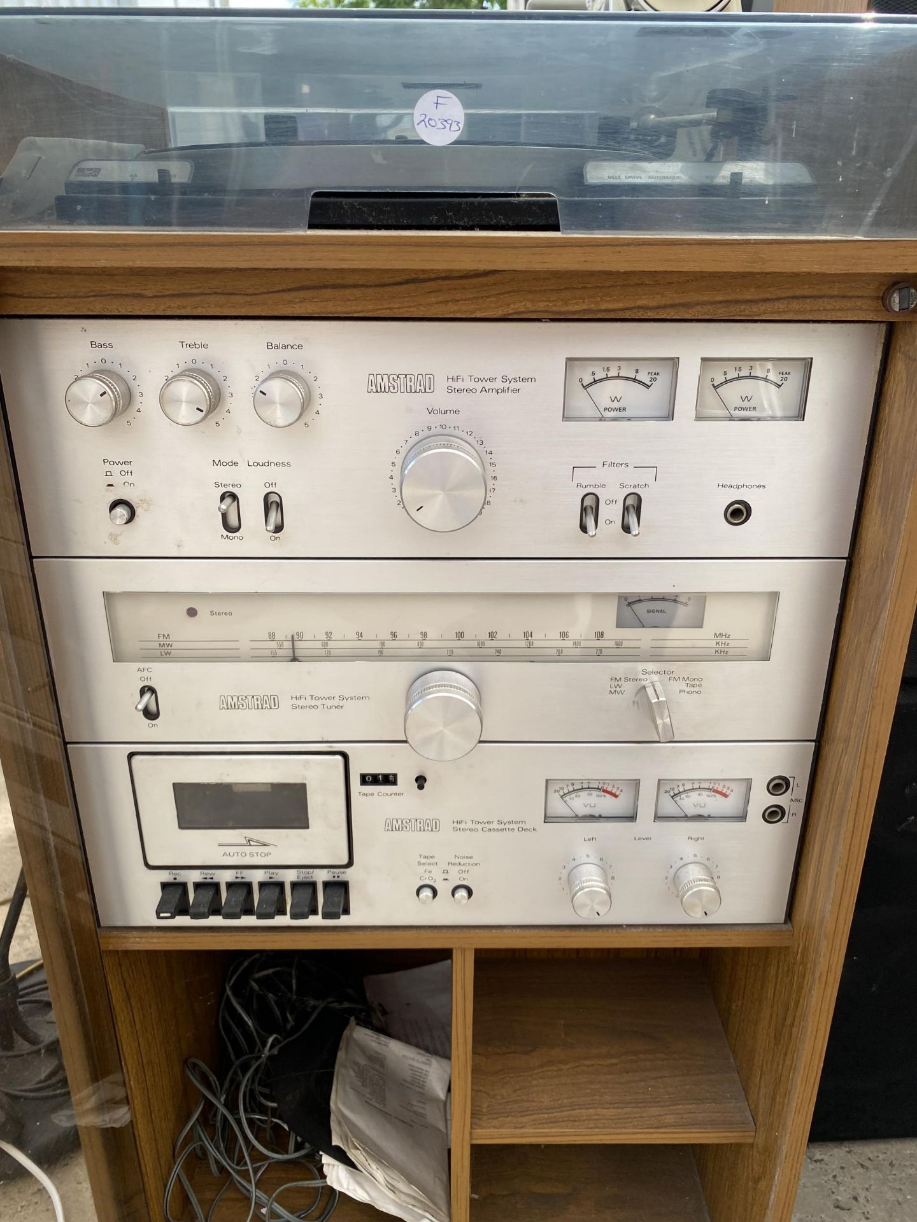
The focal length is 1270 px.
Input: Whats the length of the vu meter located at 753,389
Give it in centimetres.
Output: 5.1 centimeters
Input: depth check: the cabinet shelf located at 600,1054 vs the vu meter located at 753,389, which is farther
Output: the cabinet shelf
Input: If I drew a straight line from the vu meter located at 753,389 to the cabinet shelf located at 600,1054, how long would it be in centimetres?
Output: 42.3 centimeters
